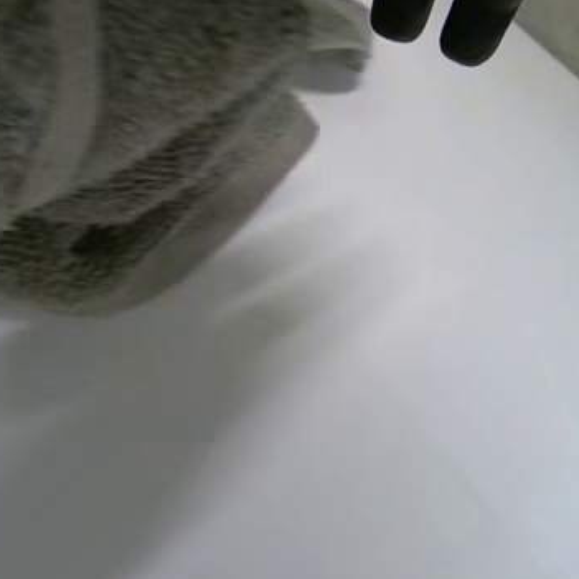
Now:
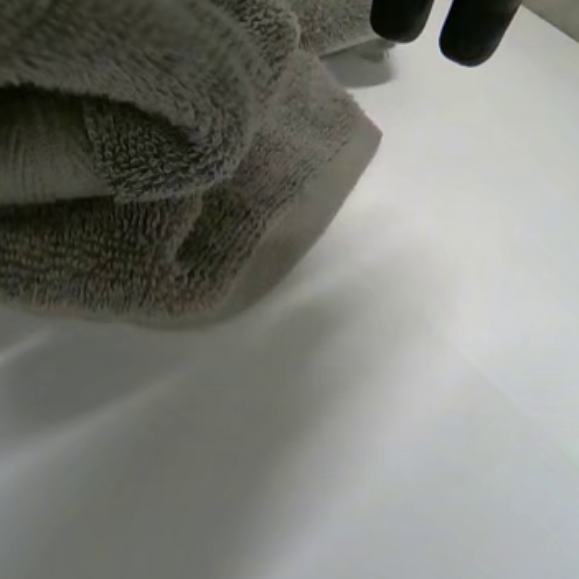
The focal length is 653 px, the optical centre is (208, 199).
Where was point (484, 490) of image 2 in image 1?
[367, 485]
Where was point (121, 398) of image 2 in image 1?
[20, 380]
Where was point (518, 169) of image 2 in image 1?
[454, 169]
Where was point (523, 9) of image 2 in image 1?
hidden
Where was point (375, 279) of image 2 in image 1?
[293, 273]
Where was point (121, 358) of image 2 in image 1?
[25, 341]
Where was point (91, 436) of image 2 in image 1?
out of view
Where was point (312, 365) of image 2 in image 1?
[217, 356]
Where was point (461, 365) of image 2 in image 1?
[364, 363]
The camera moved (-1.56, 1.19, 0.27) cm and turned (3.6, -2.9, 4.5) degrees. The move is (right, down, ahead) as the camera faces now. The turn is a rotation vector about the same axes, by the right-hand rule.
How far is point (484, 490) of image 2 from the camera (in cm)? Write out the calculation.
In image 1: (367, 485)
Lens distortion: small
With the camera's turn undone = (367, 485) rotated by (-3.6, 2.9, -4.5) degrees = (433, 525)
Disparity in x = 433 - 484 = -51 px
Pixels from centre = 433 - 208 = 225 px
Depth = (focal length · move right - pixels from centre · move ahead) / disparity = (653 · (-1.56) - 225 · 0.27) / (-51) = (-1018.68 - 60.75) / (-51) = -1079.43 / (-51) = 21.2 cm
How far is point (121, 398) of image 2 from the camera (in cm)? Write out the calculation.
In image 1: (20, 380)
Lens distortion: small
With the camera's turn undone = (20, 380) rotated by (-3.6, 2.9, -4.5) degrees = (68, 436)
Disparity in x = 68 - 121 = -53 px
Pixels from centre = 68 - 208 = -140 px
Depth = (focal length · move right - pixels from centre · move ahead) / disparity = (653 · (-1.56) - (-140) · 0.27) / (-53) = (-1018.68 - (-37.8)) / (-53) = -980.88 / (-53) = 18.5 cm
